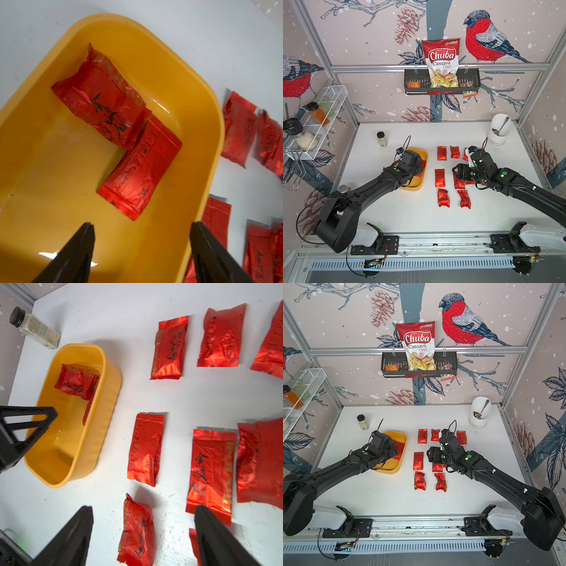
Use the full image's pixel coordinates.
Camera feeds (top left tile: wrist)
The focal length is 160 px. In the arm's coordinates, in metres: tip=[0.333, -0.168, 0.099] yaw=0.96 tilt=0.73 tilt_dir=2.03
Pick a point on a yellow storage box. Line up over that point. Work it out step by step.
Yellow storage box: pixel (17, 171)
Spot straight below the gripper: (113, 201)
Offset right in the image ≈ -0.086 m
Offset up in the image ≈ 0.030 m
Image right, in the arm's axes = (cos(yaw), sin(yaw)) = (cos(0.96), sin(0.96)) = (0.574, 0.819)
Image up, in the arm's axes = (-sin(yaw), cos(yaw)) = (-0.819, 0.574)
Move = offset right × image right + offset up × image up = -0.086 × (0.574, 0.819) + 0.030 × (-0.819, 0.574) = (-0.074, -0.053) m
Target = tip + move = (0.333, -0.168) + (-0.074, -0.053) = (0.259, -0.221) m
Length of the move = √((-0.074)² + (-0.053)²) = 0.091 m
Lined up to begin with (within 0.02 m)? 0.091 ≥ 0.02, so no
